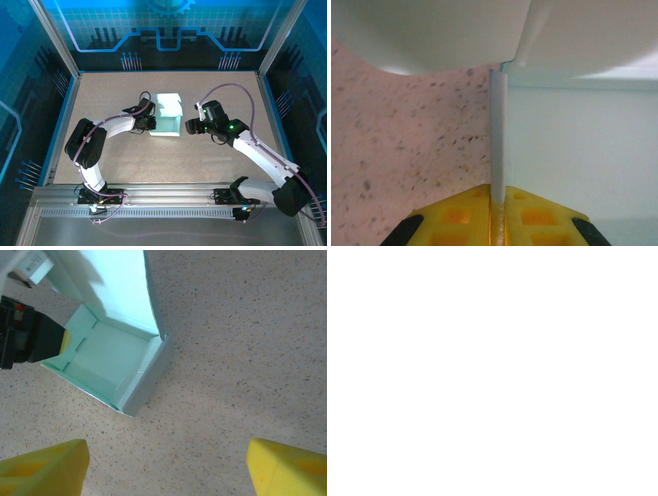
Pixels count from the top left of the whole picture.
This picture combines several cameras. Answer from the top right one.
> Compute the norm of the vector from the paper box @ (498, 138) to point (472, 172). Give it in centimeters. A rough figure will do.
~6 centimeters
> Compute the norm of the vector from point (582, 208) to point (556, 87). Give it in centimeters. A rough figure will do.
~7 centimeters
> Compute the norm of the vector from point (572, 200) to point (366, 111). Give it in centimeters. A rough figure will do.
~13 centimeters
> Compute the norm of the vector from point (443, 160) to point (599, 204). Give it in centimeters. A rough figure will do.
~10 centimeters
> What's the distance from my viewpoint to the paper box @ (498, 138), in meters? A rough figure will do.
That's 0.07 meters.
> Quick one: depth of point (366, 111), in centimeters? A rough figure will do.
Roughly 11 centimeters from the viewpoint.
